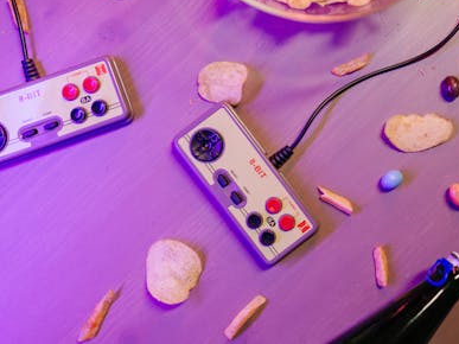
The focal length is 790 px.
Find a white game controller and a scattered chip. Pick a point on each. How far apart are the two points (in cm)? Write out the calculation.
White game controller: pixel (244, 184), depth ≈ 60.9 cm
Scattered chip: pixel (172, 271), depth ≈ 61.2 cm
Difference in the image plane ≈ 8.7 cm
Depth difference = 61.2 - 60.9 = 0.3 cm
Straight-line distance = √(difference in the image plane² + depth difference²) = √(8.7² + 0.3²) = 8.7 cm
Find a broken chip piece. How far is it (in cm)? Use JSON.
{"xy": [418, 131], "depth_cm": 62.4}
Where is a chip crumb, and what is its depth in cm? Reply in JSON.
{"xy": [244, 316], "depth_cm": 61.3}
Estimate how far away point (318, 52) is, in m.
0.633
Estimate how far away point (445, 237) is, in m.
0.626
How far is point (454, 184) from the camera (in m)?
0.626
